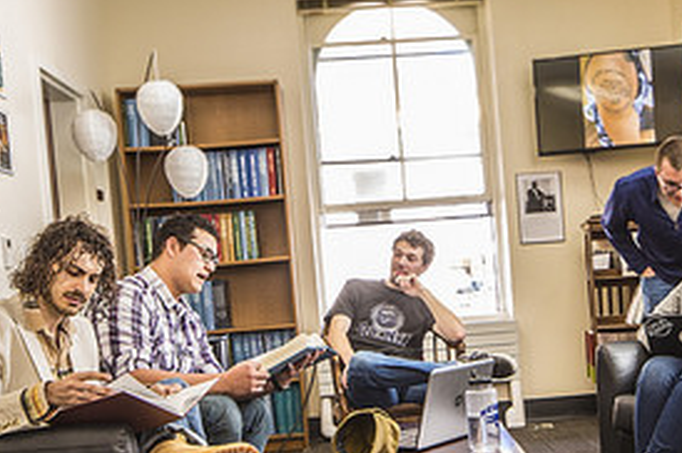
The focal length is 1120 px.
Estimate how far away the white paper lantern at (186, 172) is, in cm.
577.9
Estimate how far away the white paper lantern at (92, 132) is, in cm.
538.3
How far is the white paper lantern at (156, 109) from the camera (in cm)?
566.4
